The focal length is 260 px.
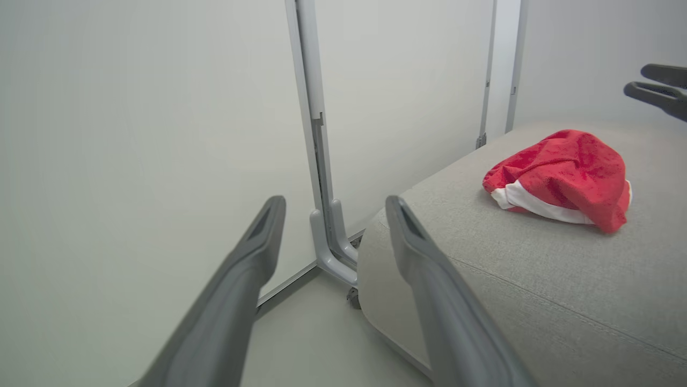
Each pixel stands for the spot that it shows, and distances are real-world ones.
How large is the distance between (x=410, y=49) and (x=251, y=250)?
948mm

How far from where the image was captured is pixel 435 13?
0.914 meters

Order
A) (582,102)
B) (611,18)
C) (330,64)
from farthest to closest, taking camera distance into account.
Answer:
(582,102) > (611,18) > (330,64)

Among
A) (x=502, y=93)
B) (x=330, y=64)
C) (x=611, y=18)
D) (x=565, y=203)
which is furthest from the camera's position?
(x=502, y=93)

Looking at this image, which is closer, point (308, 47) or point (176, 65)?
point (176, 65)

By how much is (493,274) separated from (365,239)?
9.12 inches

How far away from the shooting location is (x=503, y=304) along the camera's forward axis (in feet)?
1.029

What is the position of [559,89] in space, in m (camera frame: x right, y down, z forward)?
(0.995, -0.442, 1.171)

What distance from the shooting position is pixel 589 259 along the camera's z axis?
0.993ft

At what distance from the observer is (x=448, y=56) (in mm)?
1038

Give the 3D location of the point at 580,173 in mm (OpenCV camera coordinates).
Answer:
(323, -16, 346)

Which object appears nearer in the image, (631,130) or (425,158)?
(631,130)

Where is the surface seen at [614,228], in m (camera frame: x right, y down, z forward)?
(0.347, 0.056, 0.319)

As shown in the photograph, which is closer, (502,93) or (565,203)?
(565,203)

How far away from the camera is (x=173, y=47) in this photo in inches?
16.95

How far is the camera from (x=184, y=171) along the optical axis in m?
0.486

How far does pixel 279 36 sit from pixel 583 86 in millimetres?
1295

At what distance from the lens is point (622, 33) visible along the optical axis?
3.038 ft

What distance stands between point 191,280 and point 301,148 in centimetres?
38.3

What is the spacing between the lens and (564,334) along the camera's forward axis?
0.269 meters

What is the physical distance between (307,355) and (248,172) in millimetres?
440

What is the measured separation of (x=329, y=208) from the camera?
2.558 ft
